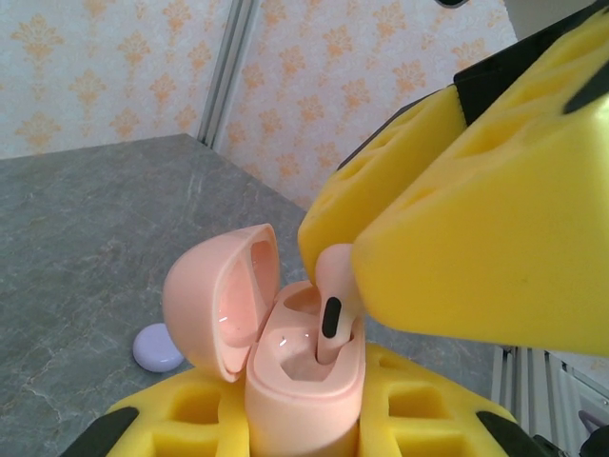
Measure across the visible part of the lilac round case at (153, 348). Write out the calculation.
Actual size ≈ 4.6 cm
Edge pixels: (143, 329), (167, 372)
Size in pixels = √((167 - 143)² + (372 - 329)²) = 49 px
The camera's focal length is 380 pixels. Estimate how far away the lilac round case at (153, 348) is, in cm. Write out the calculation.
Depth = focal length × actual size / size in pixels = 380 × 4.6 / 49 = 35.7 cm
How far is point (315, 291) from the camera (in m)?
0.091
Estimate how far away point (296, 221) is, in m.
0.668
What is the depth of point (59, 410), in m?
0.291
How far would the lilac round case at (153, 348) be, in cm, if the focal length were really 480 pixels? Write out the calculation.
Depth = focal length × actual size / size in pixels = 480 × 4.6 / 49 = 45.1 cm
